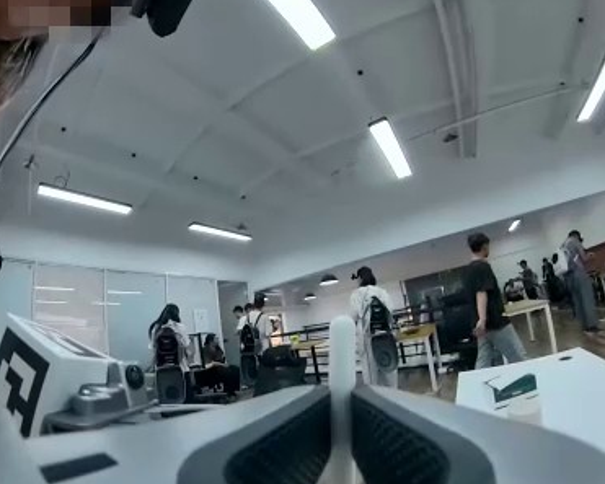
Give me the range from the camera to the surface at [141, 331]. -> 143.1in.
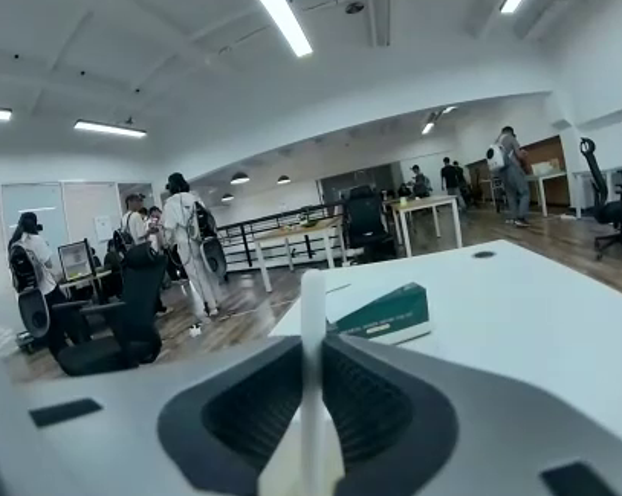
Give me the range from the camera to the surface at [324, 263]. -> 156.6in.
